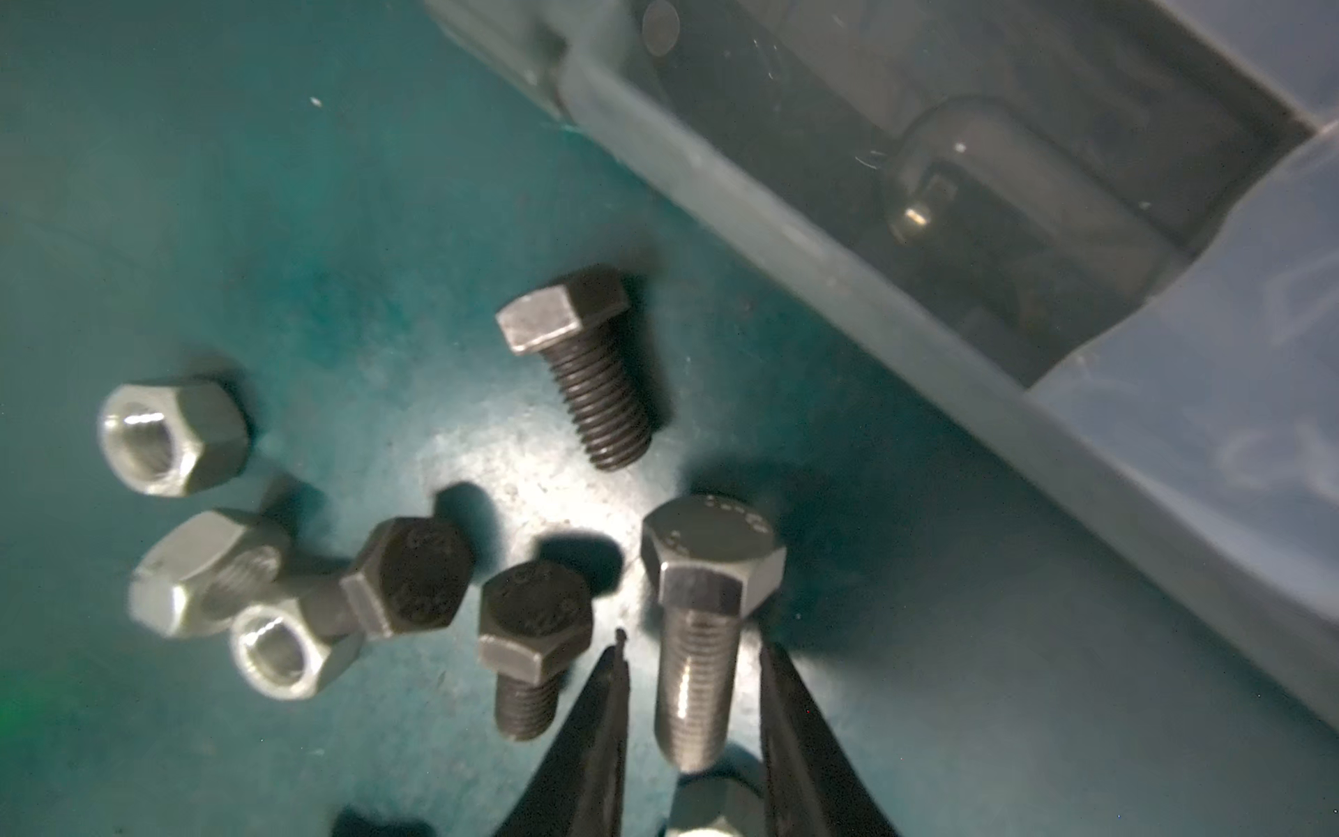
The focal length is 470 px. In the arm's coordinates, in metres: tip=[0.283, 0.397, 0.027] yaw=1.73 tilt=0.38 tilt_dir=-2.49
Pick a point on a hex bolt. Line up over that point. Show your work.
Hex bolt: at (713, 550)
Spot straight below the gripper: (683, 671)
Error right in the picture: about 0.007 m
Error up in the picture: about 0.028 m
Picture right, in the arm's axes = (cos(yaw), sin(yaw)) = (cos(1.73), sin(1.73)) = (-0.159, 0.987)
Picture up, in the arm's axes = (-sin(yaw), cos(yaw)) = (-0.987, -0.159)
Move = error right * picture right + error up * picture up = 0.007 * (-0.159, 0.987) + 0.028 * (-0.987, -0.159) = (-0.029, 0.002) m
Target = tip + move = (0.283, 0.397) + (-0.029, 0.002) = (0.254, 0.399) m
Length of the move = sqrt((-0.029)^2 + 0.002^2) = 0.029 m
Already lined up (within 0.02 m)? 0.029 >= 0.02, so no
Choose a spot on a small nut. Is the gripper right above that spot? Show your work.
Small nut: at (174, 440)
Spot straight below the gripper: (683, 671)
Error right in the picture: about -0.116 m
Error up in the picture: about 0.042 m
Picture right, in the arm's axes = (cos(yaw), sin(yaw)) = (cos(1.73), sin(1.73)) = (-0.159, 0.987)
Picture up, in the arm's axes = (-sin(yaw), cos(yaw)) = (-0.987, -0.159)
Move = error right * picture right + error up * picture up = -0.116 * (-0.159, 0.987) + 0.042 * (-0.987, -0.159) = (-0.023, -0.121) m
Target = tip + move = (0.283, 0.397) + (-0.023, -0.121) = (0.260, 0.276) m
Length of the move = sqrt((-0.023)^2 + (-0.121)^2) = 0.123 m
Lined up (within 0.02 m)? 0.123 >= 0.02, so no
